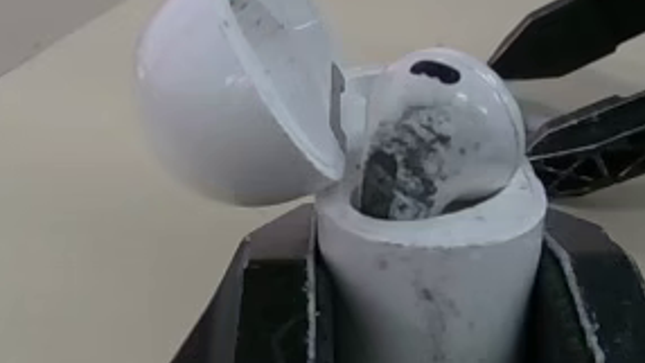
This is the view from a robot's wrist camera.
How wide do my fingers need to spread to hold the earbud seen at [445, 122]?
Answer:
Maybe 1.4 centimeters.
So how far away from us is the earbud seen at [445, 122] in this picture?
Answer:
7.6 centimeters from the camera.
